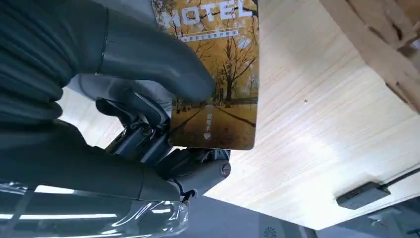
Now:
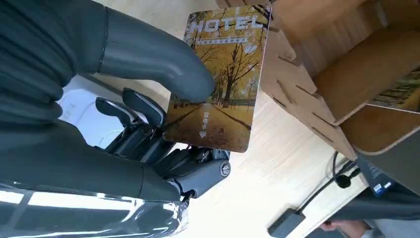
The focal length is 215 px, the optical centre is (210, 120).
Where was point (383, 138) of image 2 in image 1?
out of view
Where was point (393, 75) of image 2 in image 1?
out of view
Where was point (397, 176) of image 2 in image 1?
out of view
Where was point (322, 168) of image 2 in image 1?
out of view
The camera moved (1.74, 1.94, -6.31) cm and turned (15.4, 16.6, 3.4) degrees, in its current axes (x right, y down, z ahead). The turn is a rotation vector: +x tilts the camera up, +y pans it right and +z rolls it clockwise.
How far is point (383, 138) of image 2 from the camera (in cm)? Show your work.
Match in image 1: out of view, so can't triangulate
Depth by eye ~ 14.5 cm
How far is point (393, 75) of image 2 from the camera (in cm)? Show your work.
Match in image 1: out of view, so can't triangulate
Depth by eye ~ 14.6 cm
